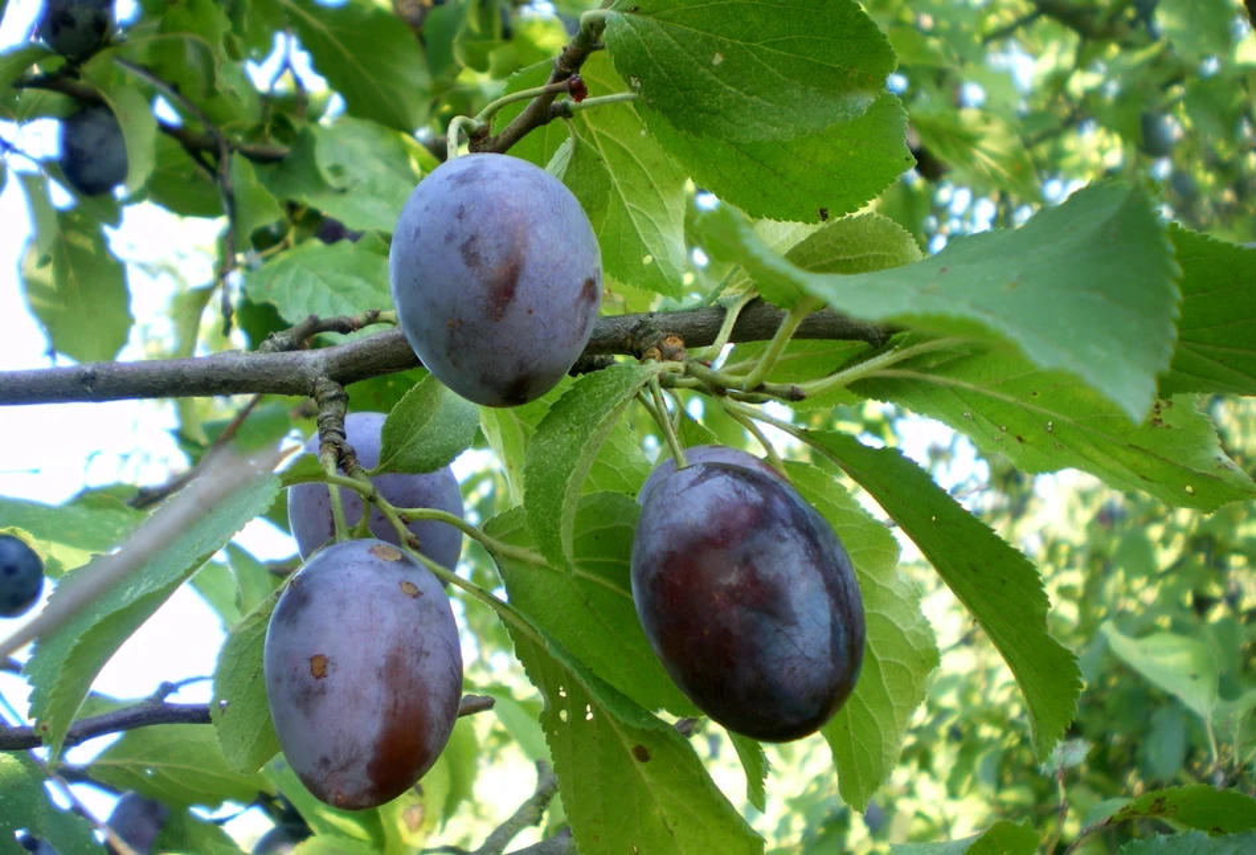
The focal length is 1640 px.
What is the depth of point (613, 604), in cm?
26.5
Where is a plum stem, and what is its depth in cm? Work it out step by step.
Location: (872, 365)
Endpoints: (802, 391), (961, 339)
Apparent size = sqrt((961 - 802)^2 + (391 - 339)^2) = 167 px
Physical size ≈ 2.7 cm
Depth = focal length * physical size / apparent size = 1640 * 2.7 / 167 = 26.5 cm
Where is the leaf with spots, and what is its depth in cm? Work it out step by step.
Location: (884, 646)
Endpoints: (831, 477), (866, 808)
Apparent size = sqrt((866 - 831)^2 + (808 - 477)^2) = 333 px
Physical size ≈ 5.6 cm
Depth = focal length * physical size / apparent size = 1640 * 5.6 / 333 = 27.6 cm
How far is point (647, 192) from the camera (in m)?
0.307
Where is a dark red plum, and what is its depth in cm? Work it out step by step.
Location: (747, 601)
Endpoints: (680, 471), (815, 728)
Apparent size = sqrt((815 - 680)^2 + (728 - 471)^2) = 290 px
Physical size ≈ 4.1 cm
Depth = focal length * physical size / apparent size = 1640 * 4.1 / 290 = 23.2 cm
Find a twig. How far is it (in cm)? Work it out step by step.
Location: (547, 99)
Endpoints: (494, 151), (600, 19)
Apparent size = sqrt((600 - 494)^2 + (151 - 19)^2) = 169 px
Physical size ≈ 2.8 cm
Depth = focal length * physical size / apparent size = 1640 * 2.8 / 169 = 27.2 cm
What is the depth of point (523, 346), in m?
0.232
